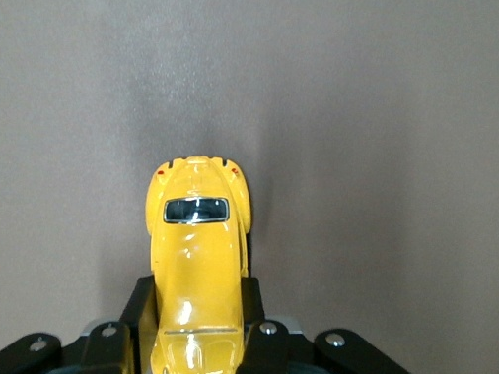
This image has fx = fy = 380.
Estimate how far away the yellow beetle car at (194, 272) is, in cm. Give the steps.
Real size ≈ 3.9 cm
Edge pixels: (152, 272), (248, 272)
Size in the image = 248 - 152 = 96 px
Depth = focal length × real size / size in the image = 380 × 3.9 / 96 = 15.4 cm
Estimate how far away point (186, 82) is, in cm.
17.9
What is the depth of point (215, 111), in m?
0.18
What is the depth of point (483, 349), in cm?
18.6
